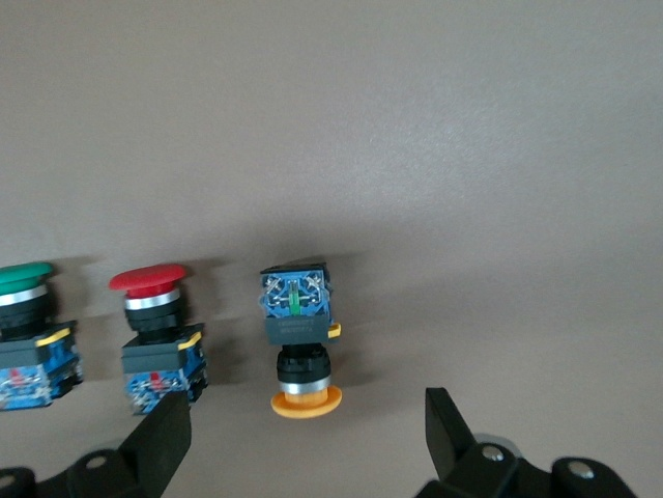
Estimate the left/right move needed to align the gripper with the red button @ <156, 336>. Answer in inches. 3.5 inches left.
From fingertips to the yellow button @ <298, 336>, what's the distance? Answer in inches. 2.1 inches.
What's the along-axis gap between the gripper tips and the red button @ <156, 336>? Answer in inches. 2.5 inches.
